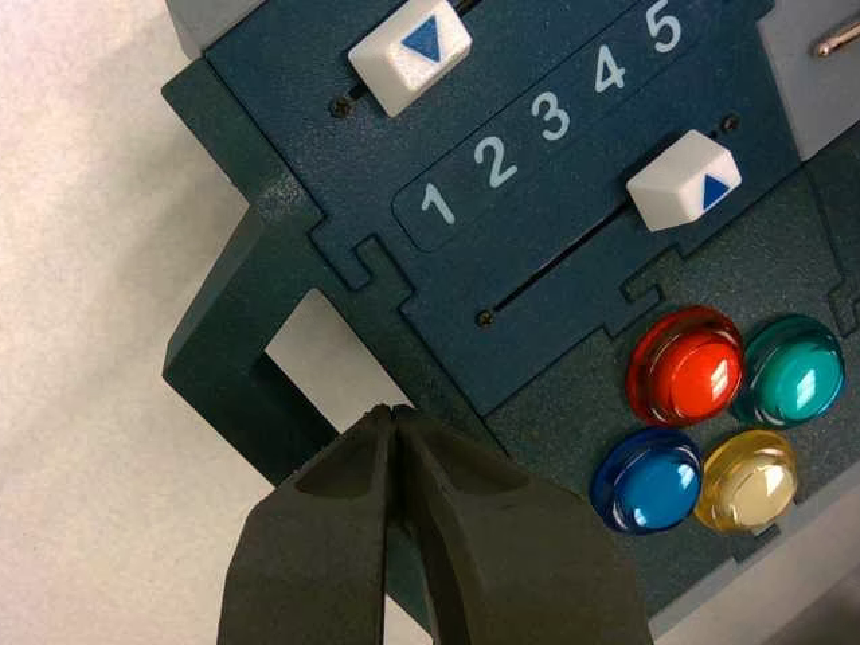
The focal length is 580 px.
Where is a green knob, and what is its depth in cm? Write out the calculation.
Position in the image: (793, 359)
Edge pixels: (781, 426), (807, 317)
Size in pixels = √((807 − 781)² + (426 − 317)²) = 112 px
True size ≈ 3.0 cm
Distance from the camera = focal length × true size / size in pixels = 580 × 3.0 / 112 = 15.5 cm
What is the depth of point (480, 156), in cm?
12.2
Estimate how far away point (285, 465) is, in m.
0.14
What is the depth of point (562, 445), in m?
0.15
